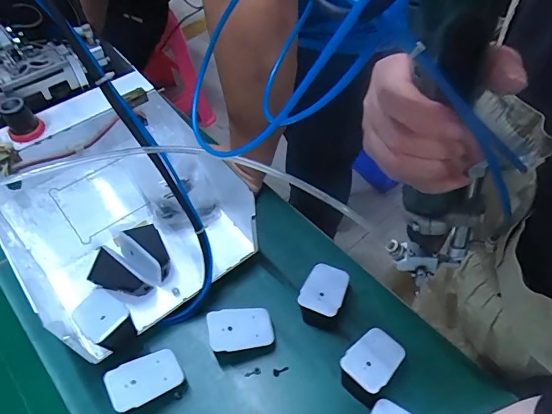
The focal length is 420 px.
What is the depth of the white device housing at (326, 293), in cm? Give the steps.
Edge pixels: (333, 266), (316, 312)
Real span ≈ 5.7 cm
Span in pixels = sqrt((333 - 316)^2 + (312 - 266)^2) = 49 px
Depth = focal length * real span / span in pixels = 420 * 5.7 / 49 = 48.9 cm
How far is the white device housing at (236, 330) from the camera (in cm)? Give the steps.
Edge pixels: (208, 330), (273, 330)
Real span ≈ 7.2 cm
Span in pixels = 273 - 208 = 65 px
Depth = focal length * real span / span in pixels = 420 * 7.2 / 65 = 46.5 cm
